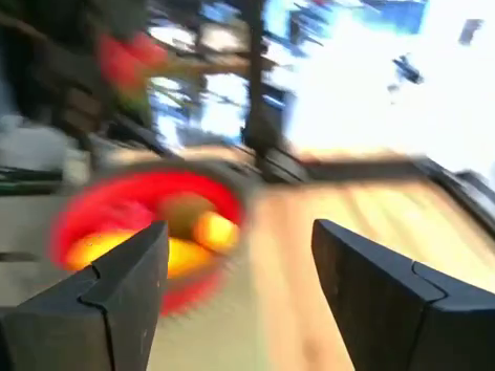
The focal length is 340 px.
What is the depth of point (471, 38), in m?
3.508
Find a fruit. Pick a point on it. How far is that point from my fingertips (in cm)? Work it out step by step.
Where the fingertips would meet: at (249, 238), depth ≈ 10.9 cm
Fruit: at (214, 231), depth ≈ 28.1 cm
Ahead = object depth − fingertip depth = 28.1 − 10.9 = 17.2 cm
Right of the fingertips ≈ -1.2 cm
Down from the fingertips ≈ 2.3 cm
Total distance = √(ahead² + right² + down²) = √(17.2² + (-1.2)² + 2.3²) = 17.4 cm
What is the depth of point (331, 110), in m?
3.207
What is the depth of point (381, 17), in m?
3.843
